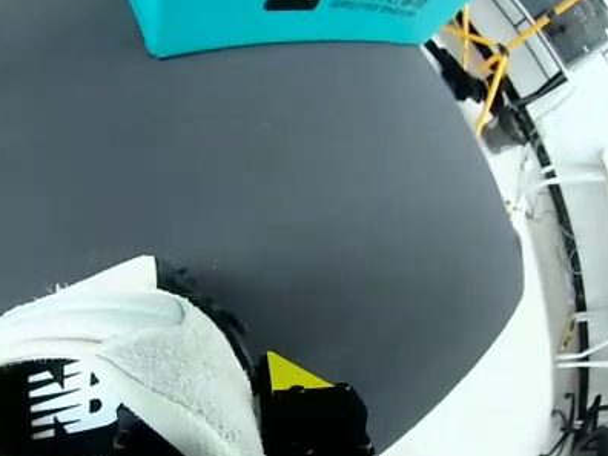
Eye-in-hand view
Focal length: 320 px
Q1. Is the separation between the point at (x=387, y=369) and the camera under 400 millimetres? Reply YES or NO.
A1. YES.

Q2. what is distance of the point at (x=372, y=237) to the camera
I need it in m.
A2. Estimated at 0.287 metres.

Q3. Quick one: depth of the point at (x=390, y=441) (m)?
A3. Roughly 0.252 metres.

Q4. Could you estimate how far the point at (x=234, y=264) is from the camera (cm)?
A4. It's roughly 22.8 centimetres from the lens.

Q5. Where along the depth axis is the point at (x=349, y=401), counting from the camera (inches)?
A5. Estimated at 3.3 inches.

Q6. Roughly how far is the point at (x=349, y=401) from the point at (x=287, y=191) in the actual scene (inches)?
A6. Approximately 7.7 inches.

